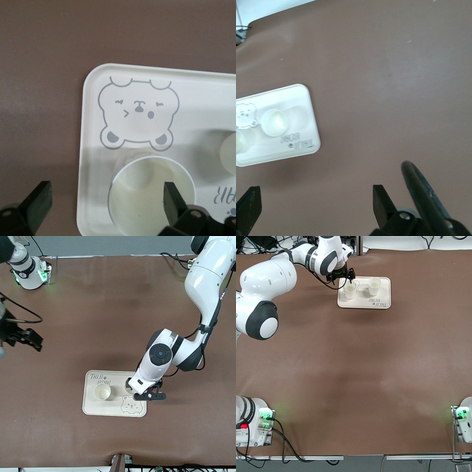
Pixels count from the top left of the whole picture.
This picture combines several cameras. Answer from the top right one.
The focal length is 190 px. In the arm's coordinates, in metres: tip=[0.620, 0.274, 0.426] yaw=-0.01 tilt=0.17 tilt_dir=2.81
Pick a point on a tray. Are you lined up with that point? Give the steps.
Tray: at (306, 142)
Going straight down, the gripper lands at: (346, 129)
Offset right in the picture ≈ -0.125 m
Offset up in the picture ≈ -0.043 m
Picture right, in the arm's axes = (cos(yaw), sin(yaw)) = (cos(-0.01), sin(-0.01)) = (1.000, -0.010)
Picture up, in the arm's axes = (-sin(yaw), cos(yaw)) = (0.010, 1.000)
Move = offset right * picture right + offset up * picture up = -0.125 * (1.000, -0.010) + (-0.043) * (0.010, 1.000) = (-0.125, -0.042) m
Goal = tip + move = (0.620, 0.274) + (-0.125, -0.042) = (0.495, 0.232) m
Length of the move = sqrt((-0.125)^2 + (-0.042)^2) = 0.132 m
Lined up (within 0.02 m)? 0.132 >= 0.02, so no
